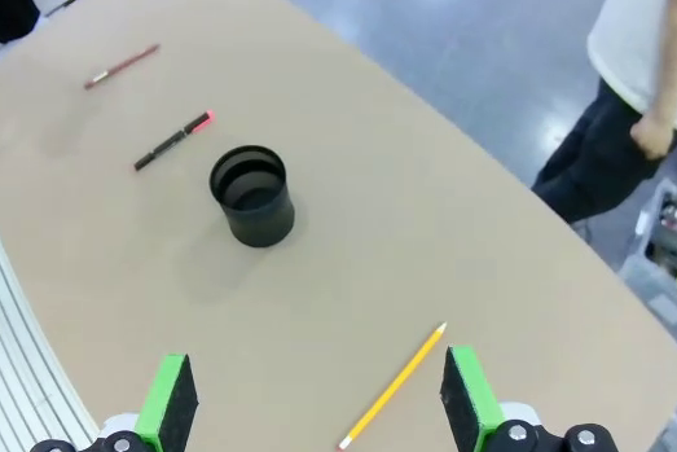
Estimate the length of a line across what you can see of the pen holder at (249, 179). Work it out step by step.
Actual size ≈ 11.9 cm
Edges: (233, 149), (279, 241)
Size in the image = √((279 − 233)² + (241 − 149)²) = 103 px
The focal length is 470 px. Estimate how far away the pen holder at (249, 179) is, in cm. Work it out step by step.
Depth = focal length × actual size ÷ size in the image = 470 × 11.9 ÷ 103 = 54.3 cm
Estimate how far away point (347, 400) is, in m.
0.486
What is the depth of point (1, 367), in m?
0.647
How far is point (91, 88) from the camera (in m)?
0.691
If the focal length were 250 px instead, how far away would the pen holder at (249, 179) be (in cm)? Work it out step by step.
Depth = focal length × actual size ÷ size in the image = 250 × 11.9 ÷ 103 = 28.9 cm
